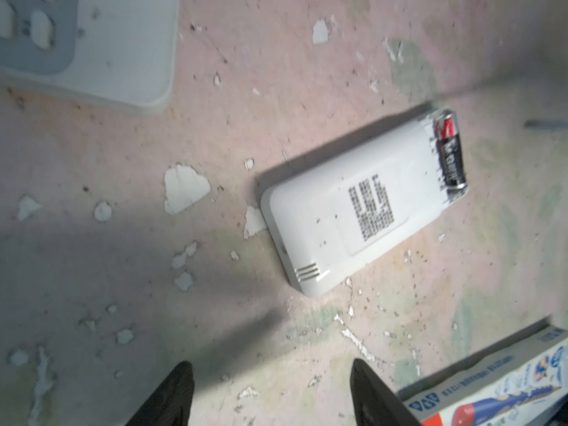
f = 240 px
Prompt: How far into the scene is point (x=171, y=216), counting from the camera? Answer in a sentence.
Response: The estimated depth of point (x=171, y=216) from the camera is 3.9 inches.

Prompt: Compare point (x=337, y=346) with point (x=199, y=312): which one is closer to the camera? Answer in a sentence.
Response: Between point (x=337, y=346) and point (x=199, y=312), the one closer to the camera is point (x=199, y=312).

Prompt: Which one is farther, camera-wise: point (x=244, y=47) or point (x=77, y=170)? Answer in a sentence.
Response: Out of point (x=244, y=47) and point (x=77, y=170), the one further from the camera is point (x=244, y=47).

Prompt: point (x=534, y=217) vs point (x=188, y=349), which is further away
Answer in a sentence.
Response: Looking at point (x=534, y=217) and point (x=188, y=349), the one further back is point (x=534, y=217).

